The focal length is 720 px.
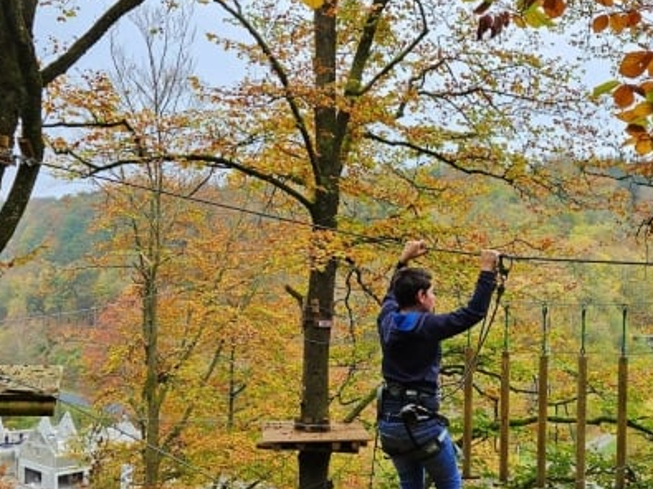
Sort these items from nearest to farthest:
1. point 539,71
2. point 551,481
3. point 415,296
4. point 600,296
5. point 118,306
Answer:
point 415,296 < point 551,481 < point 539,71 < point 600,296 < point 118,306

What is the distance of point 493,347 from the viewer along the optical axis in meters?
6.97

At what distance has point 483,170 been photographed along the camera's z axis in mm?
6072

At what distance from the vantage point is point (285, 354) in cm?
888

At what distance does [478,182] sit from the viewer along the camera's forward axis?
6375mm

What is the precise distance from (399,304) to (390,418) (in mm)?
546

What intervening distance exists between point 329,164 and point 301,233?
24.7 inches

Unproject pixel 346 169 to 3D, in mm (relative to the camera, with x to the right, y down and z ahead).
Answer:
(190, -644, 6327)

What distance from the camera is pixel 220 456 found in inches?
328

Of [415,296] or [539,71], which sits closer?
[415,296]

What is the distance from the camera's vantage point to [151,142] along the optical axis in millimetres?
5829

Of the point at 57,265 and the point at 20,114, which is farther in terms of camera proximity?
the point at 57,265

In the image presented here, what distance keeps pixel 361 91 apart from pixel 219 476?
5.05m

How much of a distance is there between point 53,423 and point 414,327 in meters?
20.0

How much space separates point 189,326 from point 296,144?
4.01 metres

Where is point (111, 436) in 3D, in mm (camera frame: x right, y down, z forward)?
(-2856, 2602, 9784)

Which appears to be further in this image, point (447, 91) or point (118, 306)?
point (118, 306)

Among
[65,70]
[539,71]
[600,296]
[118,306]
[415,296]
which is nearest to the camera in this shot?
[415,296]

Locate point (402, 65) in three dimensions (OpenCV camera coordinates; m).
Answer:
(0.67, -1.52, 6.23)

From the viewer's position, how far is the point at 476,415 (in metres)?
7.22

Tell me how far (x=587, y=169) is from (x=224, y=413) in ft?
18.6

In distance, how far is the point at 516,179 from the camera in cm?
593

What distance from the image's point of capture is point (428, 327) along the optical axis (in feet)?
10.4
